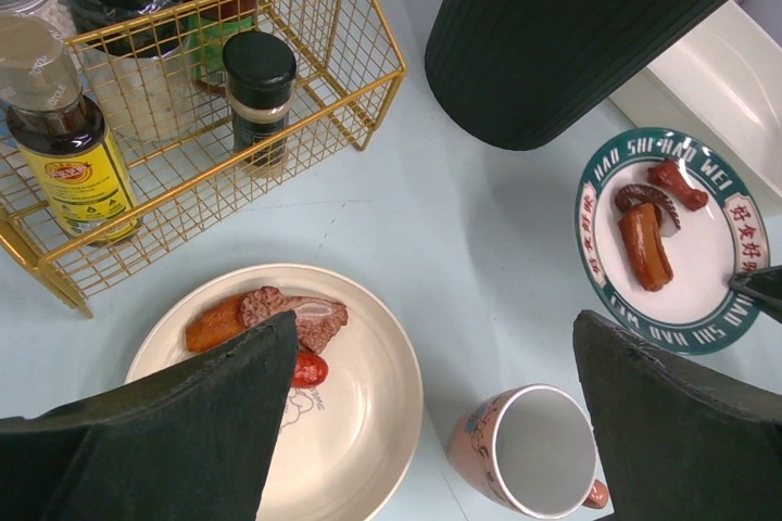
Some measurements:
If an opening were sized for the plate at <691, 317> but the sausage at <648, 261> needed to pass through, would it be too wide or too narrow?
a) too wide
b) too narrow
a

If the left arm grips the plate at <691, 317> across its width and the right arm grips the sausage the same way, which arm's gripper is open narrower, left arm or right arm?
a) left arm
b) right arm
b

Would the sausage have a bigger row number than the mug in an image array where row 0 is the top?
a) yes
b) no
b

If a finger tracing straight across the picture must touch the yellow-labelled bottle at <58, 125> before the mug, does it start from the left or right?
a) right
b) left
b

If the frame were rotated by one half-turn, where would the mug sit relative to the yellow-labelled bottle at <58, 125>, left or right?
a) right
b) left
b

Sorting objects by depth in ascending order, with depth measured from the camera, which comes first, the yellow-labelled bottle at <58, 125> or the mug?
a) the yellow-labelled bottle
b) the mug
a

